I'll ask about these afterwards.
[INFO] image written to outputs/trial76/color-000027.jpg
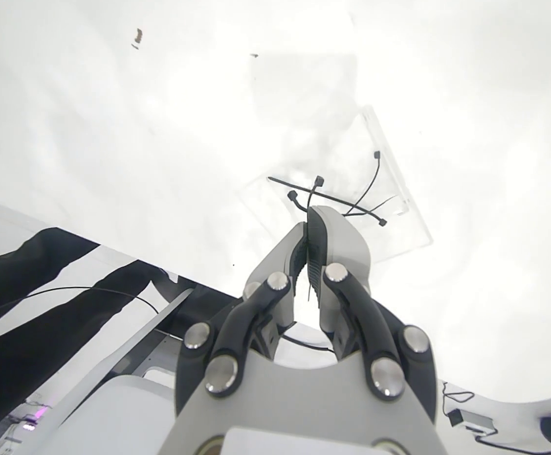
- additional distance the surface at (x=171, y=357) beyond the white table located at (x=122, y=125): 19.1 inches.
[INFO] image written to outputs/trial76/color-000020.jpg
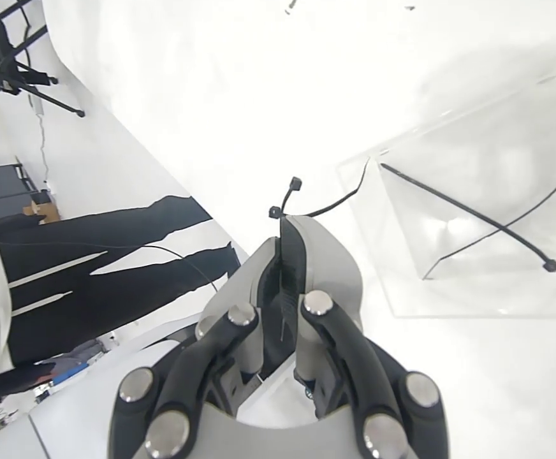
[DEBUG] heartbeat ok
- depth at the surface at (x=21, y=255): 27.3 inches.
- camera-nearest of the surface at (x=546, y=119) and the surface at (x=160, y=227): The surface at (x=546, y=119).
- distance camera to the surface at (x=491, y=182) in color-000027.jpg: 5.1 inches.
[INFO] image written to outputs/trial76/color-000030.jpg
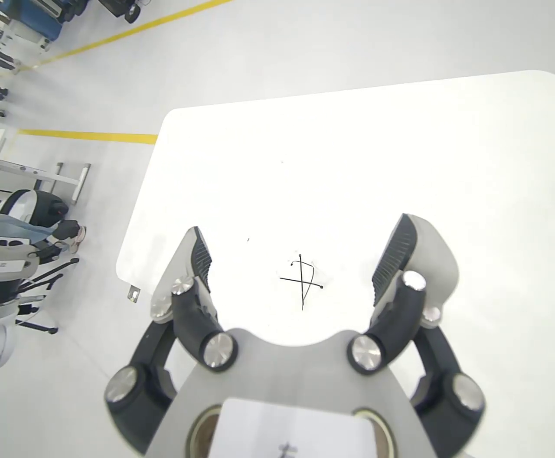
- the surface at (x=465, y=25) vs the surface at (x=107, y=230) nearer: The surface at (x=465, y=25).
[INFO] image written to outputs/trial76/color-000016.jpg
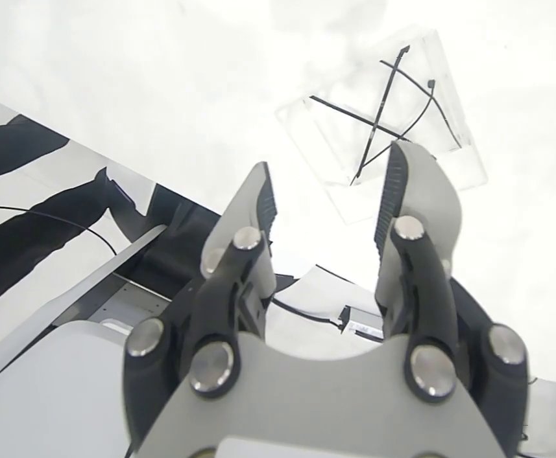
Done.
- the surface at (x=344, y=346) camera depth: 65.2 inches.
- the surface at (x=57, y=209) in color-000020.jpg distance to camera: 157.3 inches.
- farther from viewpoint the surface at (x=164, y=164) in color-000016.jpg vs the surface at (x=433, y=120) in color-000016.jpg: The surface at (x=164, y=164) in color-000016.jpg.
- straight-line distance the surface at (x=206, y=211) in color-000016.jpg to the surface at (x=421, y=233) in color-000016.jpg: 27.4 inches.
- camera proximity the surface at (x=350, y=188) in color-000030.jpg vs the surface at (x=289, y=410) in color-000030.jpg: The surface at (x=289, y=410) in color-000030.jpg.
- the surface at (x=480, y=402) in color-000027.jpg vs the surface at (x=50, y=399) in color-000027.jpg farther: The surface at (x=50, y=399) in color-000027.jpg.
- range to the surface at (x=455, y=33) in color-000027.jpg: 3.9 inches.
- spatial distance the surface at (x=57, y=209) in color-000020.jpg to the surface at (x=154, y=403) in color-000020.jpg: 196.8 inches.
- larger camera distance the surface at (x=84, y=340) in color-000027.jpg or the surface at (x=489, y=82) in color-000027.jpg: The surface at (x=84, y=340) in color-000027.jpg.
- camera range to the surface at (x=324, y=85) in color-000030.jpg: 50.7 inches.
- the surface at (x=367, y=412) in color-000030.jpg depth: 1.9 inches.
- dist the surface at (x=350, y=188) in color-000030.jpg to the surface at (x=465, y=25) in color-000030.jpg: 54.7 inches.
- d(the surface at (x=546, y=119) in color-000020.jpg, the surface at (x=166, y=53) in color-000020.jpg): 12.1 inches.
